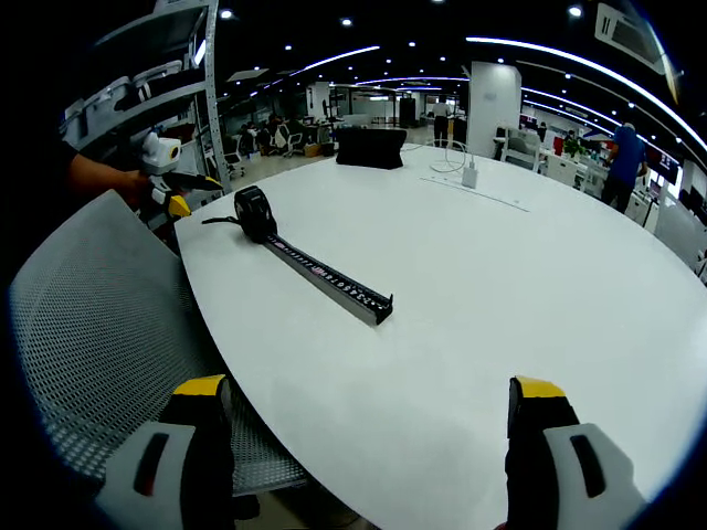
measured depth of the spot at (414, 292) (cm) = 25.7
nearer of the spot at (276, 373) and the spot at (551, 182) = spot at (276, 373)
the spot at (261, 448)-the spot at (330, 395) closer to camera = spot at (261, 448)
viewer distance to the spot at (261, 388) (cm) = 17.2
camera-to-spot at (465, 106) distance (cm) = 399.6
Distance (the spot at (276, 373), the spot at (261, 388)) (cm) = 2.0
